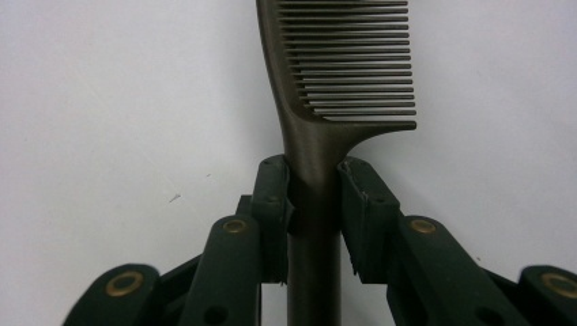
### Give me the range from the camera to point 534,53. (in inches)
Looking through the camera, point 534,53 is about 5.2 inches away.

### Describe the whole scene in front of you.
A dark comb is held upright by its handle between the two black jaws of my gripper, with its teeth pointing to the right. The jaws have brass-coloured round fittings at their joints. Behind them is a plain, pale surface with a few tiny specks on it.

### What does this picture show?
It shows my black gripper holding a dark comb by the handle against a plain, pale background.

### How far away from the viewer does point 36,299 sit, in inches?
From where the picture was taken, point 36,299 is about 5.6 inches away.

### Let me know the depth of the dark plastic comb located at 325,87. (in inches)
Along the camera's viewing axis, the dark plastic comb located at 325,87 is 3.1 inches out.

